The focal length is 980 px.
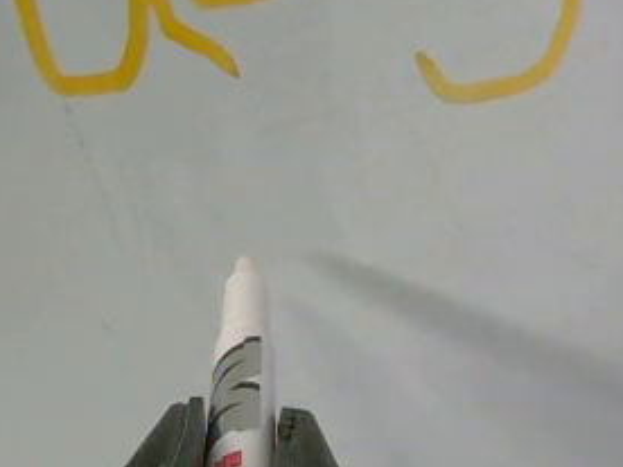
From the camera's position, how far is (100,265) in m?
0.20

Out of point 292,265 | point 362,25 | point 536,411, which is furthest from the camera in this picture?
point 536,411

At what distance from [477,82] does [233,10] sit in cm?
4.9

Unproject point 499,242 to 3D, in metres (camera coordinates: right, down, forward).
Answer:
(0.040, 0.002, 0.209)

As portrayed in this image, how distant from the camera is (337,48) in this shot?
0.19 meters

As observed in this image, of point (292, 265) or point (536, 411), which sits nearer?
point (292, 265)

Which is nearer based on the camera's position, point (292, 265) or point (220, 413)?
point (220, 413)

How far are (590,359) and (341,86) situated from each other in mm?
88

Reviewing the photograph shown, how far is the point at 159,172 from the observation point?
0.20 metres

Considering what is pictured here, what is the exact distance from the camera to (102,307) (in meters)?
0.21

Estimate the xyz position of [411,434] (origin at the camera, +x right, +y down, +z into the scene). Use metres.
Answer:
(0.024, 0.048, 0.230)

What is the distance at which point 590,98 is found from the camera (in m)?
0.20

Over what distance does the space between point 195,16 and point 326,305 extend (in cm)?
6.7

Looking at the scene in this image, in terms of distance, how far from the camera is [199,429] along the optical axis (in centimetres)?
12.9

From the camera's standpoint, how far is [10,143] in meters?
0.19

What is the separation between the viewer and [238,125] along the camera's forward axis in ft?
0.64

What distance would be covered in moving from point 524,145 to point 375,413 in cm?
7.1

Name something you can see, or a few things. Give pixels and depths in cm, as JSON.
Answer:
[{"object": "white marker", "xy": [235, 346], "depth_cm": 15.4}]
